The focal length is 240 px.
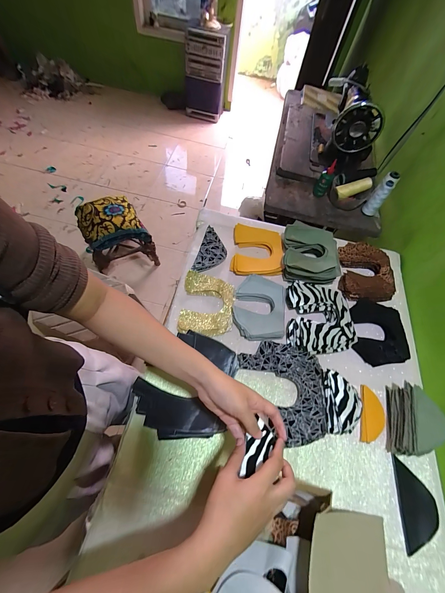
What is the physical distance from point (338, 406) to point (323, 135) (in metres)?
0.965

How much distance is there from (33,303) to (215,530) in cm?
31.3

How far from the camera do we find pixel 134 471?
426mm

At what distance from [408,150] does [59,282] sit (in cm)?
105.3

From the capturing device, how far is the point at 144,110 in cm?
211.4

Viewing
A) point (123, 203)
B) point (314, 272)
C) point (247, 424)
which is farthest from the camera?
point (123, 203)

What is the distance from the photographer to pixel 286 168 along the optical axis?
0.865m

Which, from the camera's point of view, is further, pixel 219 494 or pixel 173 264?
pixel 173 264

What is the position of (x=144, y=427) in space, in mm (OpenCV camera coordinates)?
(-148, 247, 463)

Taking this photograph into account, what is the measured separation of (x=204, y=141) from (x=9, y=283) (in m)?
2.249

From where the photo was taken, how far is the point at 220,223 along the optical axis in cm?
72.3

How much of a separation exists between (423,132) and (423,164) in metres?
0.135

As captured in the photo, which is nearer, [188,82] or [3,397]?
[3,397]

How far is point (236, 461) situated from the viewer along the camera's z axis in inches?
12.27

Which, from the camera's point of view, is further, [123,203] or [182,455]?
[123,203]

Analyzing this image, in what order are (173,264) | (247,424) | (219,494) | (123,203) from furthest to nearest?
(173,264)
(123,203)
(247,424)
(219,494)

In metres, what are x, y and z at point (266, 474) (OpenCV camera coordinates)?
(0.053, 0.212, 0.291)

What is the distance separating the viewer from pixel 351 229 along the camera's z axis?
0.782m

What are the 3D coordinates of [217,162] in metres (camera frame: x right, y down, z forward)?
(-0.043, -1.096, 1.999)

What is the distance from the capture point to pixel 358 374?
1.806ft

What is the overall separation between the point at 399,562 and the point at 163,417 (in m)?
0.456

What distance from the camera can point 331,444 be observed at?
474mm

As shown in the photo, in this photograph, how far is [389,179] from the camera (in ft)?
2.374
